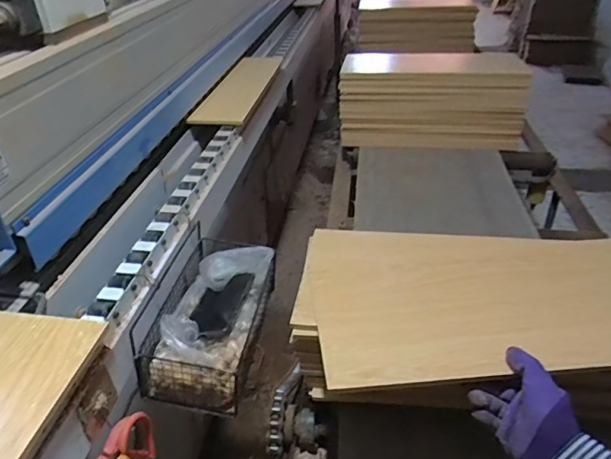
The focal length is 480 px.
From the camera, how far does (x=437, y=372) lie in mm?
536

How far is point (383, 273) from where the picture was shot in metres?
0.70

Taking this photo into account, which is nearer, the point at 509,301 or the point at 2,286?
the point at 2,286

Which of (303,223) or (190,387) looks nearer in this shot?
(190,387)

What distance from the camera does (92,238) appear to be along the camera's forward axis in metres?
0.68

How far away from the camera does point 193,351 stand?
62.6 cm

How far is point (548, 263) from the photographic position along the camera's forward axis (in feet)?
2.34

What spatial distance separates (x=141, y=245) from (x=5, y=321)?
187mm

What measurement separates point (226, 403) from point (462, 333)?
311 mm

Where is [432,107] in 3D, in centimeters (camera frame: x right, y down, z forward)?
(37.9, -36.3, 144.7)

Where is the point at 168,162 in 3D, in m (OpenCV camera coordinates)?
(-0.287, -0.142, 0.988)

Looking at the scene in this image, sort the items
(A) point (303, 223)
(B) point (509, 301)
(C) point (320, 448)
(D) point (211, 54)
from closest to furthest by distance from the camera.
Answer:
(B) point (509, 301), (C) point (320, 448), (D) point (211, 54), (A) point (303, 223)

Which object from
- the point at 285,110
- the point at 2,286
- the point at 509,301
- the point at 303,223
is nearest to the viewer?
the point at 2,286

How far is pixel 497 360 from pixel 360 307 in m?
0.17

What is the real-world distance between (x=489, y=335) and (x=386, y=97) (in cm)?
98.4

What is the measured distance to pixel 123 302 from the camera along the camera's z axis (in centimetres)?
57.2

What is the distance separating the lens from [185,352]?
0.62 metres

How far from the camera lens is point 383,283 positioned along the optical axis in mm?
681

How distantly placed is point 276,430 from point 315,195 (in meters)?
2.02

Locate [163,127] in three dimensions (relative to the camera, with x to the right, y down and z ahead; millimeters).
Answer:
(-277, -199, 916)

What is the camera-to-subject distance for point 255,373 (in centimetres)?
159.0

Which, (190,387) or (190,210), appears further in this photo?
(190,210)

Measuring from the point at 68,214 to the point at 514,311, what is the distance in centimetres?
60.8
